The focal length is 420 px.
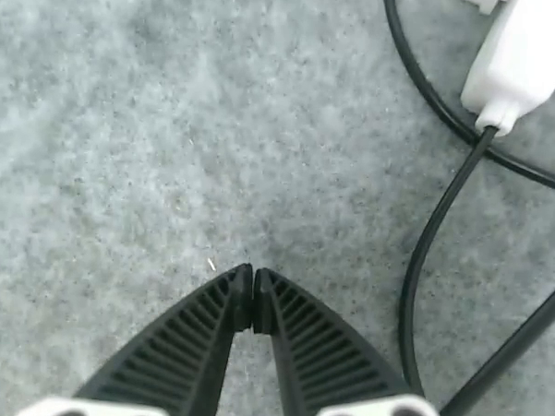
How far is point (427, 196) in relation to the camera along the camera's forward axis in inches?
5.53

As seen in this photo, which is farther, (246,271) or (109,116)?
(109,116)

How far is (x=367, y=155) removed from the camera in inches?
5.60

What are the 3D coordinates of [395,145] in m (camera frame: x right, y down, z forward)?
(0.040, -0.021, 0.142)

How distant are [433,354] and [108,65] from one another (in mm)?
147

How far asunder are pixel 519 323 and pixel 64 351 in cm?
14.8

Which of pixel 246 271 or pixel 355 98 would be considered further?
pixel 355 98

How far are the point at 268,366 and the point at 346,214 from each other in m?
0.056

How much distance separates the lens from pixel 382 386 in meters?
0.085

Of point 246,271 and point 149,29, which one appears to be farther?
point 149,29

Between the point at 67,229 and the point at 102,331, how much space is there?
0.036m

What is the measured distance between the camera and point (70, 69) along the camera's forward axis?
148 mm

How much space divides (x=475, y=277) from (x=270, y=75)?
96mm

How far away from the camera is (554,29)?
126mm

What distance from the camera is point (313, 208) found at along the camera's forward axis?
0.461 ft

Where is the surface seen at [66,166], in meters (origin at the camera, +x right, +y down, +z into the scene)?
(-0.073, -0.014, 0.144)

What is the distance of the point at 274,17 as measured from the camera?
14.8cm

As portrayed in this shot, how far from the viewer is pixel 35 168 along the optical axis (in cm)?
14.4

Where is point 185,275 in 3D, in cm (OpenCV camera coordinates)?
(-3.1, 2.2, 13.9)

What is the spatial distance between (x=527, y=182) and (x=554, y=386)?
0.065 metres

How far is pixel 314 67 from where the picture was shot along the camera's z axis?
14.6 centimetres
